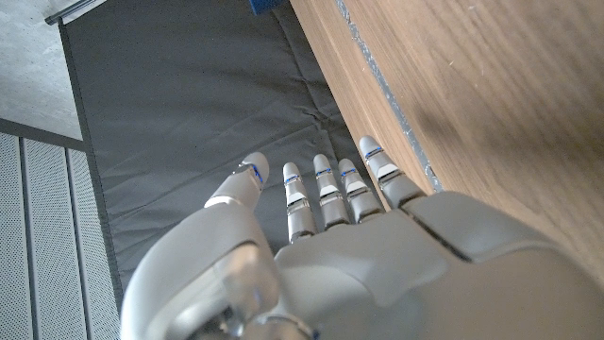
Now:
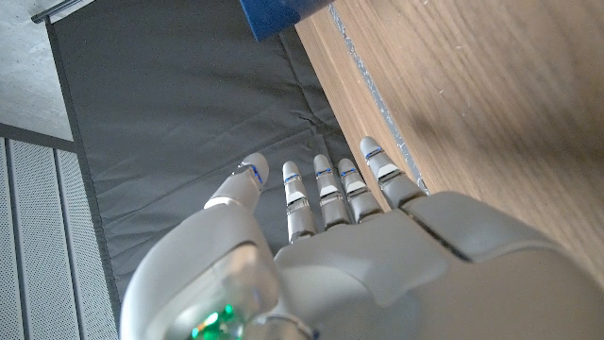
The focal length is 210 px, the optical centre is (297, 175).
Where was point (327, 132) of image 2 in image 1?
[331, 128]
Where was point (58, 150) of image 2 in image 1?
[70, 149]
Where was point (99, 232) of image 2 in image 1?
[105, 228]
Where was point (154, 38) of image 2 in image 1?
[160, 36]
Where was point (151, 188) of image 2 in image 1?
[156, 184]
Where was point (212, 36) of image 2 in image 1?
[217, 33]
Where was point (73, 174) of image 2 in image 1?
[81, 171]
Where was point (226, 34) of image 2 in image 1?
[230, 31]
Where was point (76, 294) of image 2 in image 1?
[84, 289]
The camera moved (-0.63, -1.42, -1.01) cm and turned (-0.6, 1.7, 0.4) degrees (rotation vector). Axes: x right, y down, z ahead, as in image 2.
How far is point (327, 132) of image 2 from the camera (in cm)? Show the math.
In image 1: (331, 128)
Lens distortion: small
Without the rotation = (331, 128) rotated by (0.6, -1.7, -0.4) degrees = (324, 126)
Parallax in y = 126 - 132 = -6 px, too small to triangulate
Depth ≈ 55.8 cm
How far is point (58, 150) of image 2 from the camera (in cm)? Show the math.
In image 1: (70, 149)
Lens distortion: small
Without the rotation = (70, 149) rotated by (0.6, -1.7, -0.4) degrees = (56, 148)
Parallax in x = 56 - 58 = -2 px, too small to triangulate
Depth ≈ 128.6 cm
